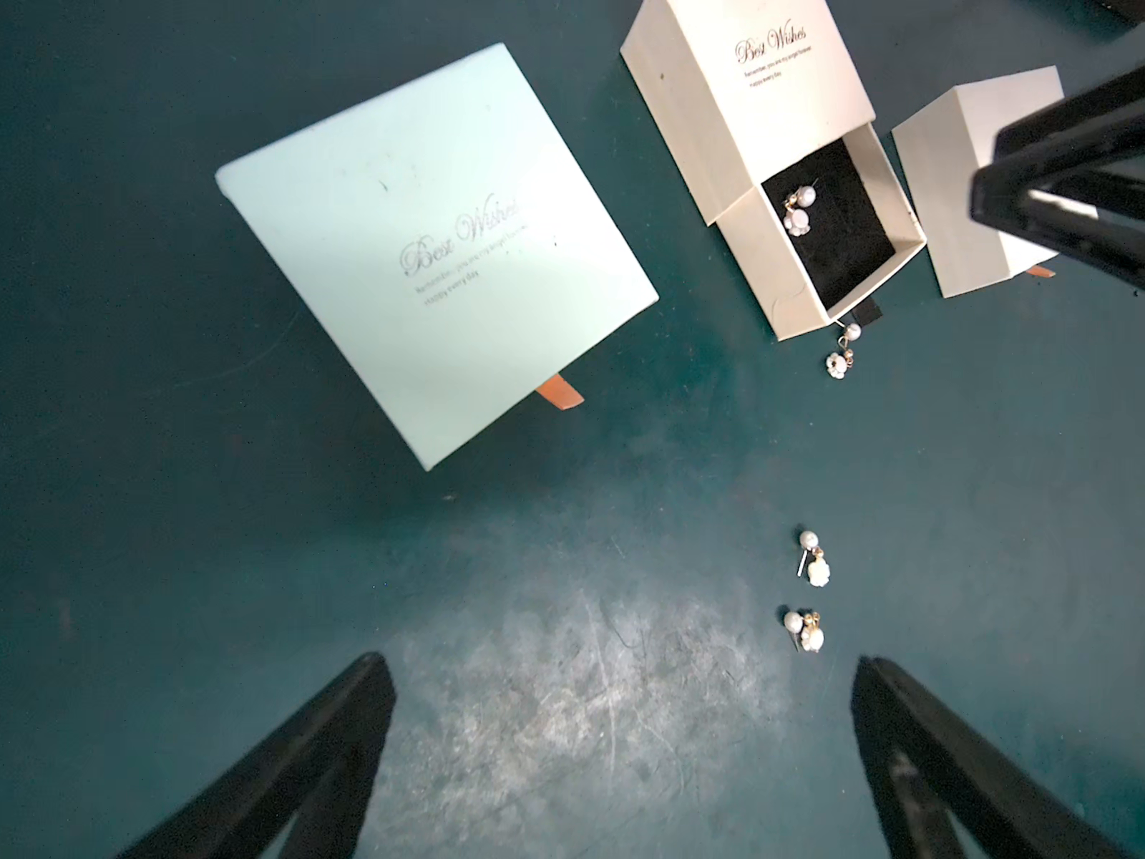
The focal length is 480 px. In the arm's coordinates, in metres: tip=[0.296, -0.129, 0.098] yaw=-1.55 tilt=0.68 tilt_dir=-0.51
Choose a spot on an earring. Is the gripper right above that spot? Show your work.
Earring: pixel (843, 359)
Spot straight below the gripper: (536, 592)
Gap right in the image ≈ 0.149 m
Gap up in the image ≈ 0.091 m
Image right, in the arm's axes = (cos(yaw), sin(yaw)) = (cos(-1.55), sin(-1.55)) = (0.021, -1.000)
Image up, in the arm's axes = (-sin(yaw), cos(yaw)) = (1.000, 0.021)
Move = gap right * image right + gap up * image up = 0.149 * (0.021, -1.000) + 0.091 * (1.000, 0.021) = (0.094, -0.147) m
Target = tip + move = (0.296, -0.129) + (0.094, -0.147) = (0.390, -0.276) m
Length of the move = sqrt(0.094^2 + (-0.147)^2) = 0.174 m
Lined up (within 0.02 m)? 0.174 >= 0.02, so no
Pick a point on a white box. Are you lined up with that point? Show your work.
White box: pixel (743, 73)
Spot straight below the gripper: (536, 592)
Gap right in the image ≈ 0.070 m
Gap up in the image ≈ 0.183 m
Image right, in the arm's axes = (cos(yaw), sin(yaw)) = (cos(-1.55), sin(-1.55)) = (0.021, -1.000)
Image up, in the arm's axes = (-sin(yaw), cos(yaw)) = (1.000, 0.021)
Move = gap right * image right + gap up * image up = 0.070 * (0.021, -1.000) + 0.183 * (1.000, 0.021) = (0.184, -0.066) m
Target = tip + move = (0.296, -0.129) + (0.184, -0.066) = (0.480, -0.195) m
Length of the move = sqrt(0.184^2 + (-0.066)^2) = 0.195 m
Lined up (within 0.02 m)? 0.195 >= 0.02, so no
